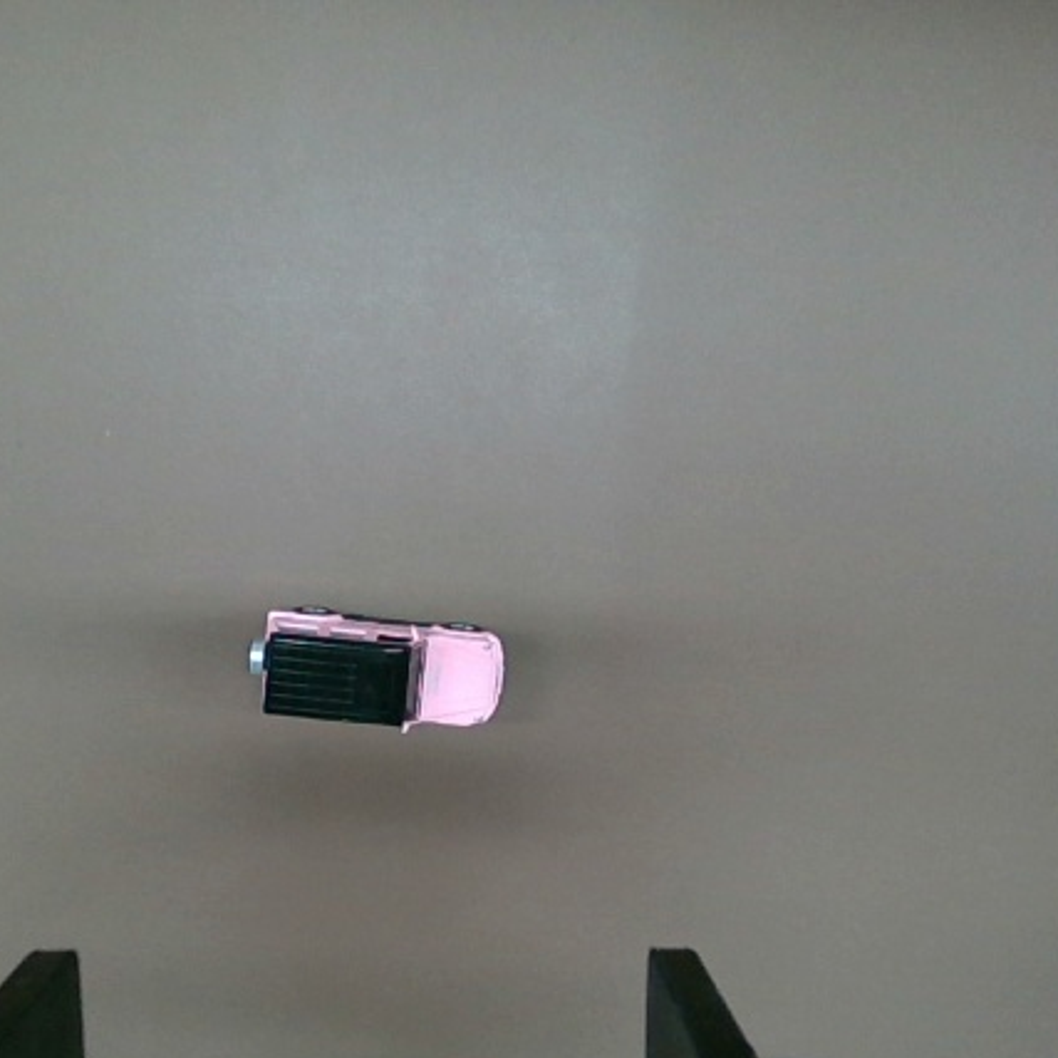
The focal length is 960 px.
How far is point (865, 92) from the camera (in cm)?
48.2
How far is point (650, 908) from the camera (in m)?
0.556
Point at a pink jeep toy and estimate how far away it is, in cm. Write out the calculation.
Location: (350, 667)
Edge pixels: (250, 656), (501, 683)
Span in the image = sqrt((501 - 250)**2 + (683 - 656)**2) = 252 px
True span ~ 13.1 cm
Distance from the camera = focal length * true span / span in the image = 960 * 13.1 / 252 = 49.9 cm
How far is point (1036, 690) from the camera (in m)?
0.537
